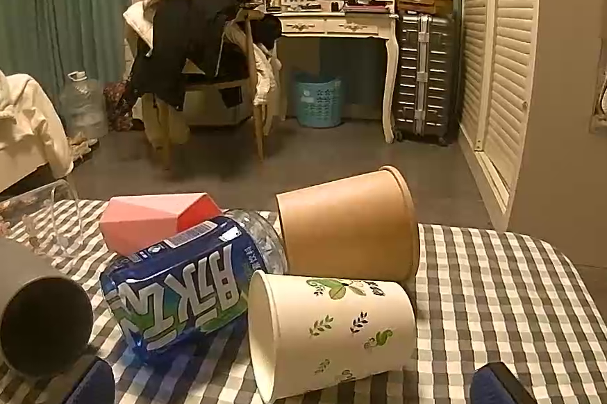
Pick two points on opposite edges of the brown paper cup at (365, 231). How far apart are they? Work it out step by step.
Actual span ~ 8.9 cm
Edge pixels: (284, 248), (417, 222)
Span in the image = sqrt((417 - 284)**2 + (248 - 222)**2) = 136 px
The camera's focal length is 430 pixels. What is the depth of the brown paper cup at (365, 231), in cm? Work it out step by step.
Depth = focal length * actual span / span in the image = 430 * 8.9 / 136 = 28.1 cm
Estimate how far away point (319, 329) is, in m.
0.20
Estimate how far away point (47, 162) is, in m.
1.44
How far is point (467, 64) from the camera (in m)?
2.02
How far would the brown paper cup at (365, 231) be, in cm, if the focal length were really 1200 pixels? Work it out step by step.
Depth = focal length * actual span / span in the image = 1200 * 8.9 / 136 = 78.5 cm
